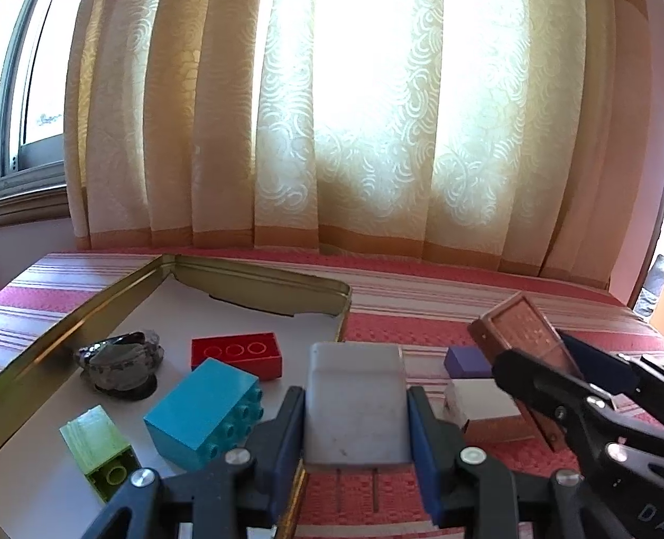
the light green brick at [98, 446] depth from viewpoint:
108mm
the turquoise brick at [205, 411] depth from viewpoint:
147mm
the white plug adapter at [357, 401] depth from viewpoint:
104mm
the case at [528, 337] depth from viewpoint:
127mm
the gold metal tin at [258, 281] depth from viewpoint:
297mm
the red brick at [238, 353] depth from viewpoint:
218mm
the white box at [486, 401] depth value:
190mm
